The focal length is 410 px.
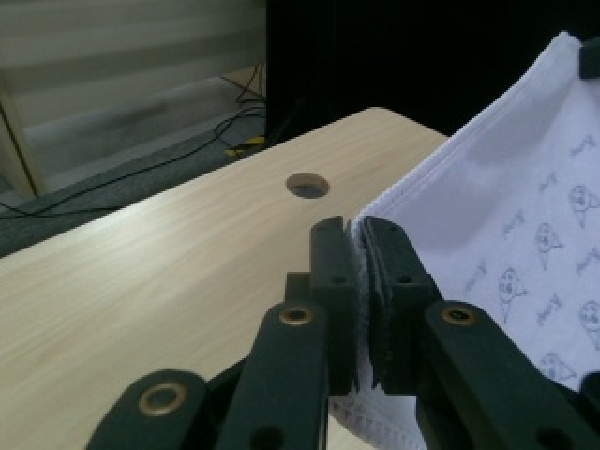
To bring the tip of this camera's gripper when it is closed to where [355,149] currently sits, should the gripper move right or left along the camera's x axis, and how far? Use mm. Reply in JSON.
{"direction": "right", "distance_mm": 59}

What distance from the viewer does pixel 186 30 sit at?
1.506m

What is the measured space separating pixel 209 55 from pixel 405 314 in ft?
5.752

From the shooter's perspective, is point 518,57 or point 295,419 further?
point 518,57

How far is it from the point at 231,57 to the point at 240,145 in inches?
14.51

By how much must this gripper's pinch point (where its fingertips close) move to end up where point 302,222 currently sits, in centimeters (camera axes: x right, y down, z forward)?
(-1.1, -1.0, 29.9)

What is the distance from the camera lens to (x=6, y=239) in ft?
3.984

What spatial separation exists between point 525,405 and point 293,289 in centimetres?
4.9

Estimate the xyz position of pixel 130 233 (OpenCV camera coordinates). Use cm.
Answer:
(-15.4, 0.8, 37.6)

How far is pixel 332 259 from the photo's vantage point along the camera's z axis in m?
0.087

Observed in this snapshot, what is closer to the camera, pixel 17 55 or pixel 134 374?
pixel 134 374

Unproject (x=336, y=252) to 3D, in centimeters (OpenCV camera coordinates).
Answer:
(0.8, 0.6, 9.0)

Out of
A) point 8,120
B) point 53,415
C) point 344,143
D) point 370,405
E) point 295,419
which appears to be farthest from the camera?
point 8,120

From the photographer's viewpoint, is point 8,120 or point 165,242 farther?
point 8,120

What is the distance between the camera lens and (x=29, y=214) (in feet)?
4.257

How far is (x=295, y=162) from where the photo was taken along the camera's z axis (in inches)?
19.44

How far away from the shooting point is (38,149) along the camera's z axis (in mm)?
1537

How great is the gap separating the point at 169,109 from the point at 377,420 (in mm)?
1989

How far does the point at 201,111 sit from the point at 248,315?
5.799ft

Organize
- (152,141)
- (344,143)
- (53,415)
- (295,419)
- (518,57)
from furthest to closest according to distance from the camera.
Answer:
1. (152,141)
2. (518,57)
3. (344,143)
4. (53,415)
5. (295,419)

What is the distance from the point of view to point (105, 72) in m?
1.357

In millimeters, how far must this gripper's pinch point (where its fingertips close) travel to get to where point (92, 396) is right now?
233

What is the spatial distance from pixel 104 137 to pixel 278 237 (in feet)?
5.008

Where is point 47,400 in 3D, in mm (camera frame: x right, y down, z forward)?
(-158, 110, 259)

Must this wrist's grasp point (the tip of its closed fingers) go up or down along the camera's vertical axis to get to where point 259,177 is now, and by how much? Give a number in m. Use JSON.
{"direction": "up", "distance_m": 0.061}

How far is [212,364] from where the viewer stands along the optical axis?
28.8cm

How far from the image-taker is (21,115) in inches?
48.56
